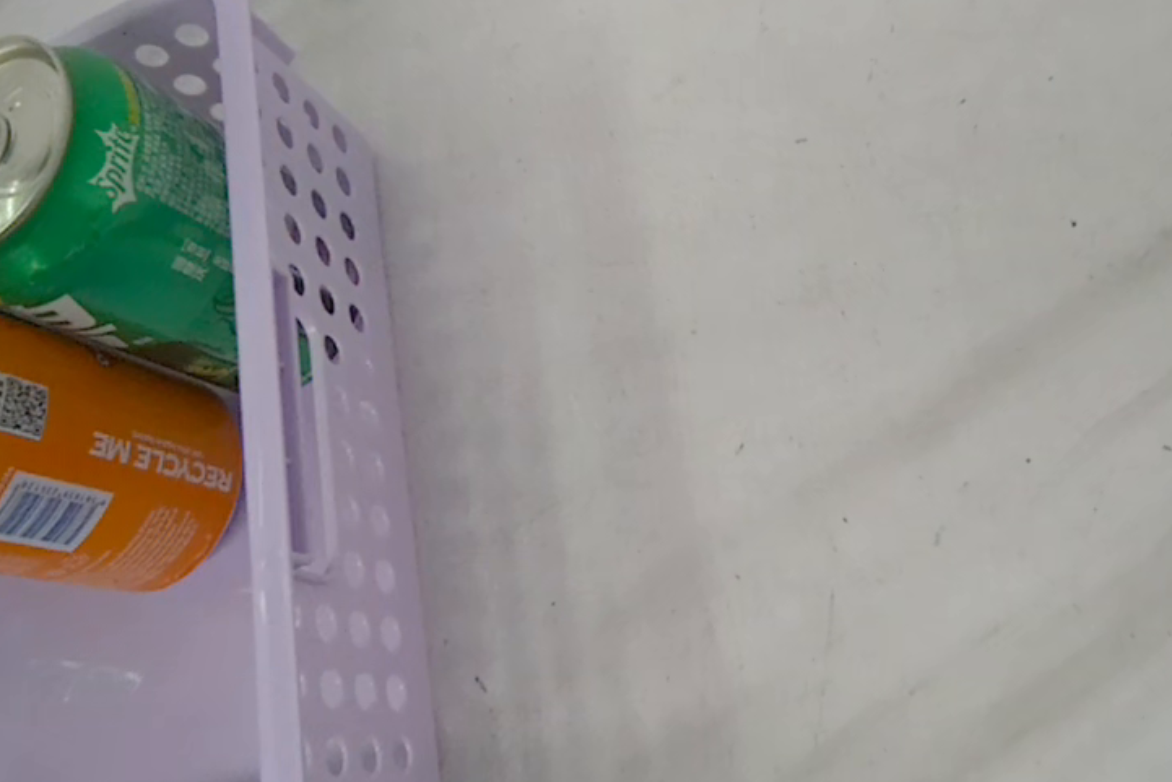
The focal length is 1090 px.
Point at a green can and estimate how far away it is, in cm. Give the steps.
Position in the image: (60, 171)
Endpoints: (49, 325), (134, 81)
Size in the image = sqrt((134 - 49)^2 + (325 - 81)^2) = 258 px
Physical size: about 6.2 cm
Depth = focal length * physical size / size in the image = 1090 * 6.2 / 258 = 26.2 cm
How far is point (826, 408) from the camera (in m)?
0.300
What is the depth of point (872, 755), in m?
0.271
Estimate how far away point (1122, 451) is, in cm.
27.2
